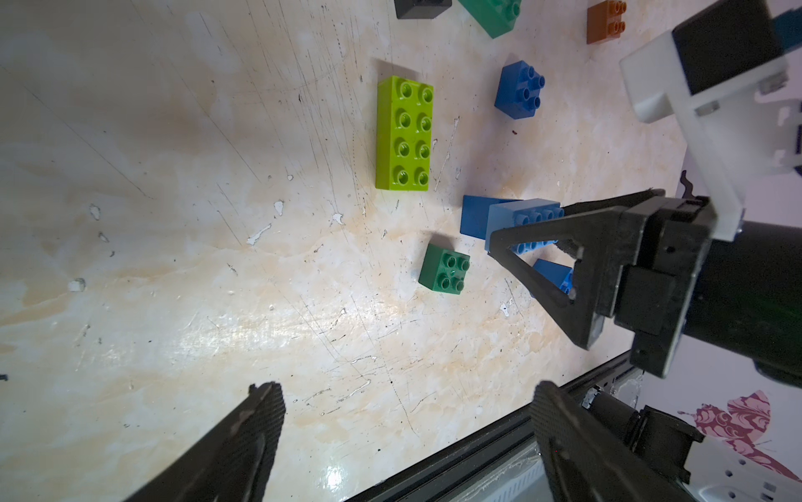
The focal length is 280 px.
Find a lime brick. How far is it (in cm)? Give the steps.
Pixel: (405, 100)
Edges: (376, 132), (431, 134)
Size in pixels = √((431 - 376)² + (134 - 132)²) = 55 px
Real size ≈ 3.6 cm
Depth = focal length · real size / size in pixels = 280 · 3.6 / 55 = 18.3 cm
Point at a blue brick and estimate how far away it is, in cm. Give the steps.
Pixel: (522, 82)
Edges: (498, 85), (539, 94)
Size in pixels = √((539 - 498)² + (94 - 85)²) = 42 px
Real size ≈ 3.5 cm
Depth = focal length · real size / size in pixels = 280 · 3.5 / 42 = 23.3 cm
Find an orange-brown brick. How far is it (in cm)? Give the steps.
Pixel: (605, 25)
Edges: (587, 22), (623, 22)
Size in pixels = 623 - 587 = 36 px
Real size ≈ 3.7 cm
Depth = focal length · real size / size in pixels = 280 · 3.7 / 36 = 28.8 cm
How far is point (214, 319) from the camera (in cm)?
15.3
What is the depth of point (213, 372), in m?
0.158
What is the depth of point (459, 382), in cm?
28.4
